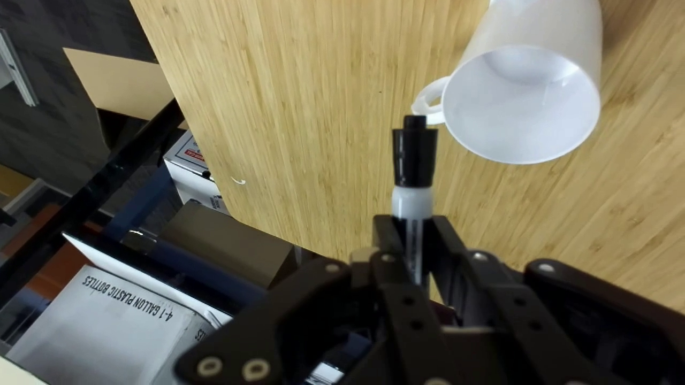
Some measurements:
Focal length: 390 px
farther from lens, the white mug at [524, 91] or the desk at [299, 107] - the desk
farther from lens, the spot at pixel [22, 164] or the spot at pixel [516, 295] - the spot at pixel [22, 164]
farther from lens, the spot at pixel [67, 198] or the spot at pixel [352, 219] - the spot at pixel [67, 198]
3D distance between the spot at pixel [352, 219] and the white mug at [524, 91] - 29.9 centimetres
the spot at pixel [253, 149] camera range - 47.2 centimetres
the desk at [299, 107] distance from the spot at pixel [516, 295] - 31.2 centimetres
